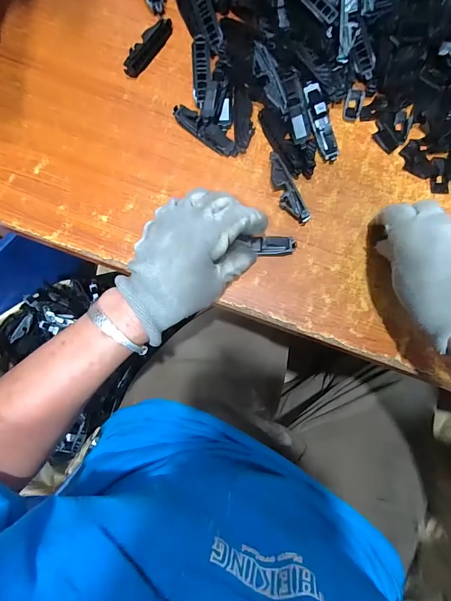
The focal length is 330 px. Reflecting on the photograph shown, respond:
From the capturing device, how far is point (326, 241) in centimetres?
34.4

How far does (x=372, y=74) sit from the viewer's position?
356mm

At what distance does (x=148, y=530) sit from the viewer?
0.225 m

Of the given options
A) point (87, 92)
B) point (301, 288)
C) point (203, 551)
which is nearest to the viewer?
point (203, 551)

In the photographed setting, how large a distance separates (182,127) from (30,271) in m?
0.551

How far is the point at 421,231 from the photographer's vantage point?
0.842 feet

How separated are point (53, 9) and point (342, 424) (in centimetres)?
62.3

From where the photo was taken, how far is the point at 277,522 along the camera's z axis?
28.2 cm

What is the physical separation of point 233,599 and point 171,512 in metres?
0.066

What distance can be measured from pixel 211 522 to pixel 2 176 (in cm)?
38.6

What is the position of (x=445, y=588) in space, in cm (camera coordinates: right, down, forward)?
(25.3, 33.3, 38.2)

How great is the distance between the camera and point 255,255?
0.326m

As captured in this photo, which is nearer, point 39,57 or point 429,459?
point 39,57

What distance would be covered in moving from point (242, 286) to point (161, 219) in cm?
10.3

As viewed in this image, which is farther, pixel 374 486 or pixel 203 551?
pixel 374 486

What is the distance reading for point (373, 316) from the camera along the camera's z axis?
1.083 feet

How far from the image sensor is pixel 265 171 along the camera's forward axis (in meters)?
0.358

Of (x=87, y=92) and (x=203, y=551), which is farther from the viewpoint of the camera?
(x=87, y=92)

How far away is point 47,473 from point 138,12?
2.636 ft

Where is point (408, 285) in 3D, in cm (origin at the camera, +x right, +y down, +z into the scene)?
(14.7, -1.2, 26.6)

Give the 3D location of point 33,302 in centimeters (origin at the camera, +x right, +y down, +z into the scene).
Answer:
(-44.8, 0.6, 77.1)

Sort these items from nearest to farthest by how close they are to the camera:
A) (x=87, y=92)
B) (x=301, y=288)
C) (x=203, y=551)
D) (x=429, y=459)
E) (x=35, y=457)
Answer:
(x=203, y=551)
(x=35, y=457)
(x=301, y=288)
(x=87, y=92)
(x=429, y=459)

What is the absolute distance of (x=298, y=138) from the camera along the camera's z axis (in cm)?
33.8
